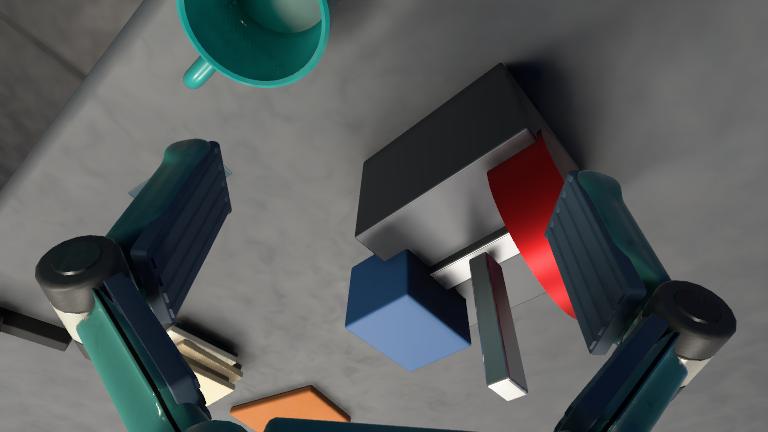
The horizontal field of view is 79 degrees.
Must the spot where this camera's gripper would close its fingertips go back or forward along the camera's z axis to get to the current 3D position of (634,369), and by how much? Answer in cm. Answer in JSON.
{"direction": "back", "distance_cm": 5.5}

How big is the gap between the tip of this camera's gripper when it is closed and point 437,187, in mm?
145

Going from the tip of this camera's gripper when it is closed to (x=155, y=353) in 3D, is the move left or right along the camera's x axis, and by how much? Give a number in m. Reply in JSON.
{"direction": "left", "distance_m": 0.040}

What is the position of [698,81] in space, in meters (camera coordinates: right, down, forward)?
(0.219, -0.094, 0.323)

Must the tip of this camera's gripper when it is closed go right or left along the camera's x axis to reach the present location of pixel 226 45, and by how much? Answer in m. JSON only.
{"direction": "left", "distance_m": 0.091}

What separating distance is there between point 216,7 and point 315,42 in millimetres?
61

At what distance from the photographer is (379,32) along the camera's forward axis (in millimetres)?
308

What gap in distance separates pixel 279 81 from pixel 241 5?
0.080m

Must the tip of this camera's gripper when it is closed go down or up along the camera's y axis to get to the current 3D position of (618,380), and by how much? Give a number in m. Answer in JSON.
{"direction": "down", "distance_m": 0.036}

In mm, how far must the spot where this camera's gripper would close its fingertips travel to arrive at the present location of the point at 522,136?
143

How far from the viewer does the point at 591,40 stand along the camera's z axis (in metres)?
0.307

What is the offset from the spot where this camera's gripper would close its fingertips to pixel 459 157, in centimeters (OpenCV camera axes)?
(4.3, -2.7, 14.2)

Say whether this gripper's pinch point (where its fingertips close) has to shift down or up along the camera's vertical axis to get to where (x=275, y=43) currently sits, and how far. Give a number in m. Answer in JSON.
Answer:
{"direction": "up", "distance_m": 0.100}

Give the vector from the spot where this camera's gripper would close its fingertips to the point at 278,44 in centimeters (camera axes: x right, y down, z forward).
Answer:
(-6.8, -9.9, 15.4)

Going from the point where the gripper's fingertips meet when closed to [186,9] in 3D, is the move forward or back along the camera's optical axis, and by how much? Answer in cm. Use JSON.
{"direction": "forward", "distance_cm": 9.6}

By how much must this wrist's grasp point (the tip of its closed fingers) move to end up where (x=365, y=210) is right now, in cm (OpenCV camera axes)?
(-1.5, 0.4, 18.4)

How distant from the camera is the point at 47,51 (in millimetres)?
1154

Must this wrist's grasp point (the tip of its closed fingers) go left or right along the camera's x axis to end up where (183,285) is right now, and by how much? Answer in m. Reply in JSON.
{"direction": "left", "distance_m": 0.051}

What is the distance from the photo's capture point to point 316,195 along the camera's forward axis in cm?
40.0

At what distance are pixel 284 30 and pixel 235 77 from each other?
0.071m
